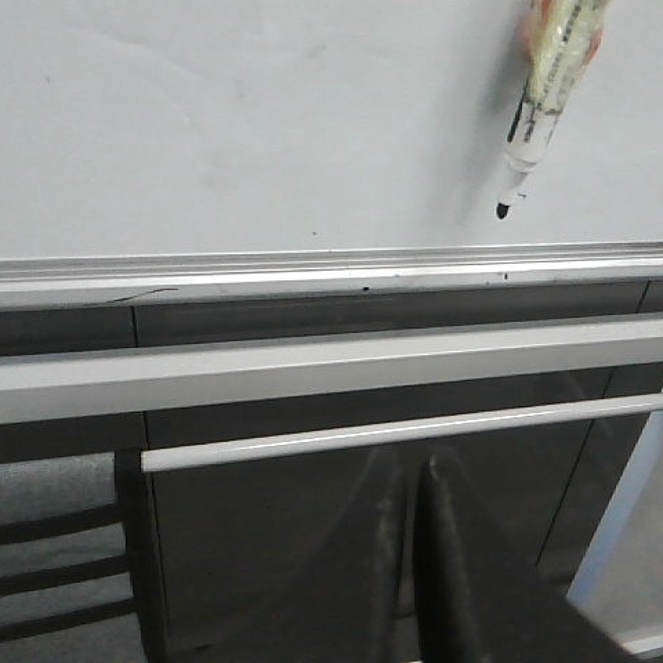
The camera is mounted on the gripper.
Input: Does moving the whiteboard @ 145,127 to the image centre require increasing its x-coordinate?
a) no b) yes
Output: b
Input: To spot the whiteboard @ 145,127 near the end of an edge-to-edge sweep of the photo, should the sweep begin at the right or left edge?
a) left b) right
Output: b
